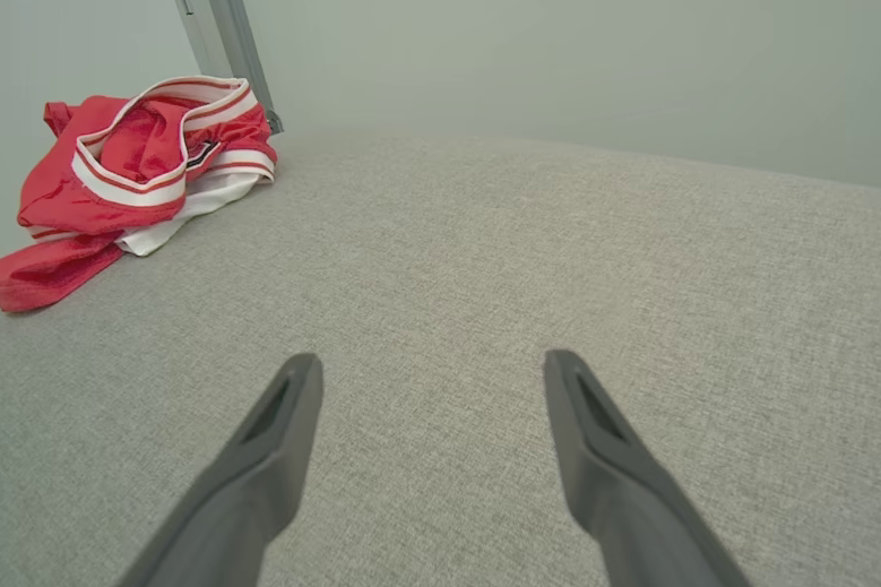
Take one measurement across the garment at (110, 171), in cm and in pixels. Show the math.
True size ≈ 19.6 cm
Edges: (18, 220), (255, 97)
Size in pixels = √((255 − 18)² + (220 − 97)²) = 267 px
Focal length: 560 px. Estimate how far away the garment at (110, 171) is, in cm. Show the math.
Distance from the camera = focal length × true size / size in pixels = 560 × 19.6 / 267 = 41.1 cm
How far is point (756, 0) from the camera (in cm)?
54.8
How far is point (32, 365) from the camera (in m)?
0.320
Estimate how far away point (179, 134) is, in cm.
40.2
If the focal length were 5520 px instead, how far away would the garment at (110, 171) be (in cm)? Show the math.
Distance from the camera = focal length × true size / size in pixels = 5520 × 19.6 / 267 = 405.2 cm
